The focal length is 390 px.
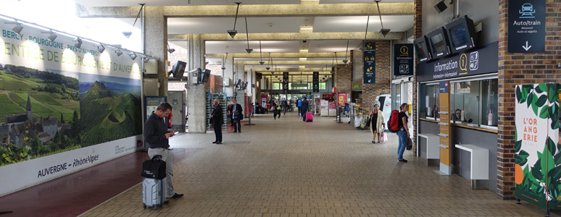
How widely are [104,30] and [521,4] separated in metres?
11.7

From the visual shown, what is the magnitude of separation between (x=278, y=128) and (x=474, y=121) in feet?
40.8

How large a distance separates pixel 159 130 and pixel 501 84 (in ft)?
15.9

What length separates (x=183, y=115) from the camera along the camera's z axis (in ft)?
54.2

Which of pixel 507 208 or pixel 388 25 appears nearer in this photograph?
pixel 507 208

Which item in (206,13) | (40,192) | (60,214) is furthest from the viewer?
(206,13)

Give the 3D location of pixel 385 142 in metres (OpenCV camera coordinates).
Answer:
(3.44, 1.12, 12.59)

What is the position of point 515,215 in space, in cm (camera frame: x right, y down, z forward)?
(290, 132, 475)

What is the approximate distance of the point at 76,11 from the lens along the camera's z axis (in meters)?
11.4

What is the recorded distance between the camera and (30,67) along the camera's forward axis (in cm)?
643

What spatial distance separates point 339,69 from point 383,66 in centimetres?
1194

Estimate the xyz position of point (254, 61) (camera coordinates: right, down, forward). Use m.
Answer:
(-1.93, -3.56, 28.94)

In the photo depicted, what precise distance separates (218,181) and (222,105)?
10.6 meters

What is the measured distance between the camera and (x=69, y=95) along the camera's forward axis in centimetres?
757

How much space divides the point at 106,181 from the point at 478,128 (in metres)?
6.48

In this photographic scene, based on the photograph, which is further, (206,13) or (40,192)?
(206,13)

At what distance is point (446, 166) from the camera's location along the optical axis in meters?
7.32

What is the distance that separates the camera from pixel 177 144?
40.9 ft

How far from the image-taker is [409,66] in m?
11.0

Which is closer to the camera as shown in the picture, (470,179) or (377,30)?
(470,179)

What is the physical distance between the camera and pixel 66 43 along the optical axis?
7.48 meters

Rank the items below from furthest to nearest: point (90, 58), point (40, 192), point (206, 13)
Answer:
point (206, 13), point (90, 58), point (40, 192)

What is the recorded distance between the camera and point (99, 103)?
8812mm
